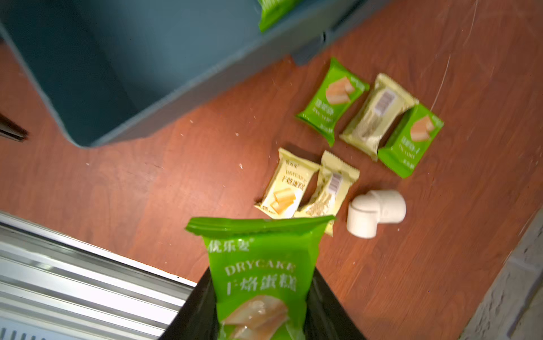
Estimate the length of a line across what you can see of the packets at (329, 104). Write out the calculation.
Actual size ≈ 6.8 cm
Opposite edges: (315, 128), (350, 73)
Apparent size = sqrt((350 - 315)^2 + (128 - 73)^2) = 65 px
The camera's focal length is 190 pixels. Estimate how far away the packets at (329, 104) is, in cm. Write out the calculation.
Distance = focal length * actual size / apparent size = 190 * 6.8 / 65 = 19.9 cm
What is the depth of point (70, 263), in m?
0.232
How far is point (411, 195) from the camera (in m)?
0.265
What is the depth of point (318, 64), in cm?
22.4
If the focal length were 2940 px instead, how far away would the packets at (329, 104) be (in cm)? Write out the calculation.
Distance = focal length * actual size / apparent size = 2940 * 6.8 / 65 = 307.6 cm
